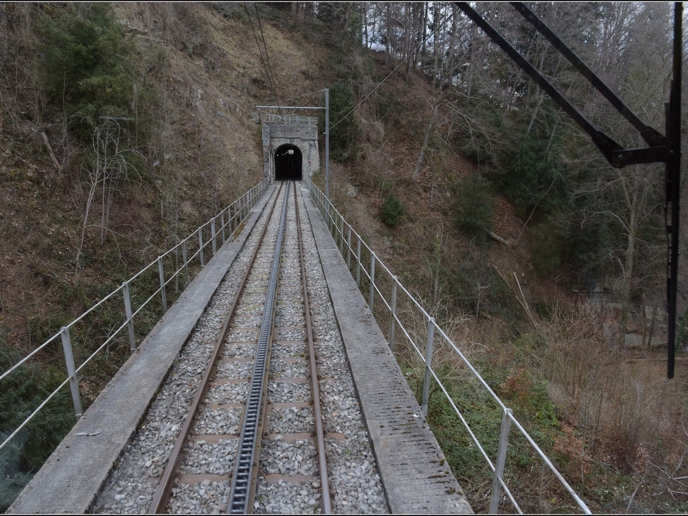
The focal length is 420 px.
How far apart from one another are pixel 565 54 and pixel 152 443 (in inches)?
201

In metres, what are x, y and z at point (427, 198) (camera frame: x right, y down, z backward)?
(5.92, -4.26, -29.56)

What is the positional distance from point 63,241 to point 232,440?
1150cm

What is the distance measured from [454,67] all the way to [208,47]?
19.2 metres

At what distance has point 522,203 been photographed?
28.1 metres

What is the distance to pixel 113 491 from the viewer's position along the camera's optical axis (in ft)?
12.7

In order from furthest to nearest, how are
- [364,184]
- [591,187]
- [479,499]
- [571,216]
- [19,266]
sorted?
[364,184] → [571,216] → [591,187] → [19,266] → [479,499]

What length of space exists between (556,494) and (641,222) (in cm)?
1653

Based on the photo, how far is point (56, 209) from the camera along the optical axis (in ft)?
43.9

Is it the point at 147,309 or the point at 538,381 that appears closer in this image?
the point at 538,381

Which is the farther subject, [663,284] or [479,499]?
[663,284]

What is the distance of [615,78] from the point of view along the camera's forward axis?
48.2 ft

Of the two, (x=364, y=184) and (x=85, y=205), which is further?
(x=364, y=184)

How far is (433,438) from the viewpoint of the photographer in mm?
4543

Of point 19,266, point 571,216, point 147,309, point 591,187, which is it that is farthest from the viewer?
point 571,216

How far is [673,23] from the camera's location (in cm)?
201

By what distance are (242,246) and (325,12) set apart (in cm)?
3914

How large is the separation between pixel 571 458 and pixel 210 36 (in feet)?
125

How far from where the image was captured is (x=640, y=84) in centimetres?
1363

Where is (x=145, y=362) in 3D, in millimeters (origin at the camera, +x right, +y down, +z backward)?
(-2868, 1508, -6003)

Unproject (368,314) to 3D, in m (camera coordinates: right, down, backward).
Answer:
(0.47, 1.07, -7.89)

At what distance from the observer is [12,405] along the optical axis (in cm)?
711

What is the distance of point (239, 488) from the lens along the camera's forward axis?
12.4 ft
